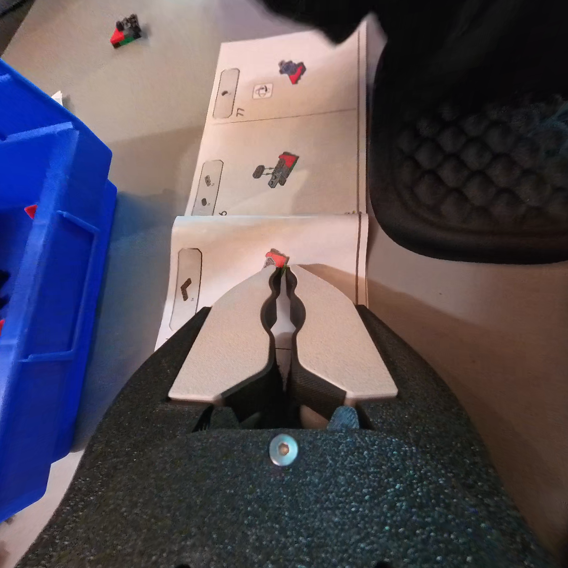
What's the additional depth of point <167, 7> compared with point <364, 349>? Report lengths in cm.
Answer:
The depth of point <167, 7> exceeds that of point <364, 349> by 17.9cm.
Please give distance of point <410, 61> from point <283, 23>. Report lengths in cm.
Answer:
The 3D distance between point <410, 61> and point <283, 23> comes to 13.7cm.
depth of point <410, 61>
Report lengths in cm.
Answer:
The distance from the camera to point <410, 61> is 15.5cm.
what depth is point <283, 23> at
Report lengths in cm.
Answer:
Point <283, 23> is at a depth of 21.6cm.
